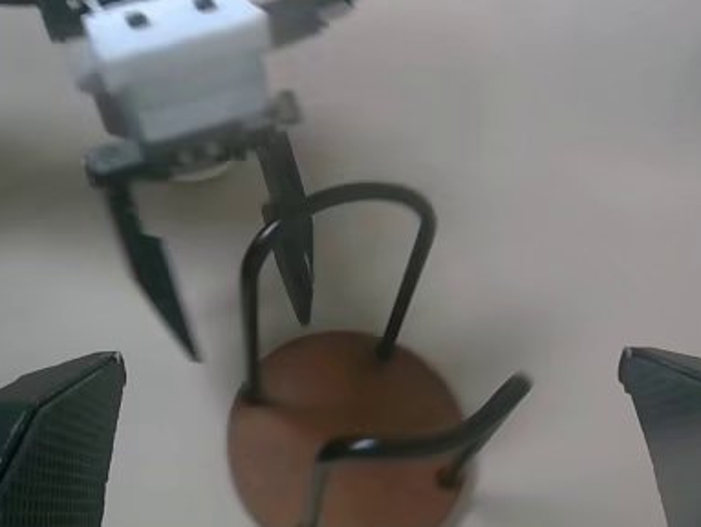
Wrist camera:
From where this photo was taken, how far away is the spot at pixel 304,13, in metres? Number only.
0.243

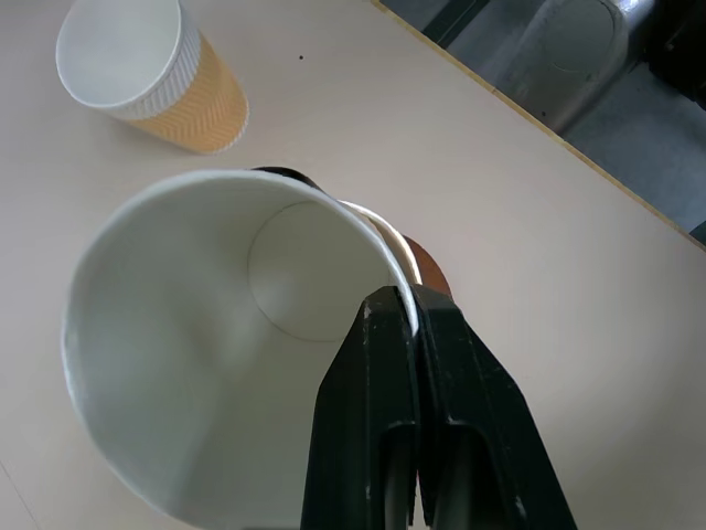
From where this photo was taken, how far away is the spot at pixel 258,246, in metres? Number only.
0.155

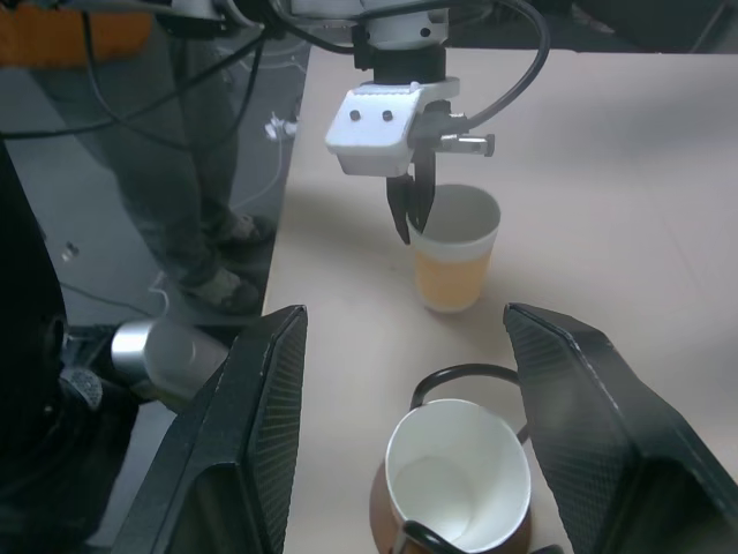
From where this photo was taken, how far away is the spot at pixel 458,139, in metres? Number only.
0.264

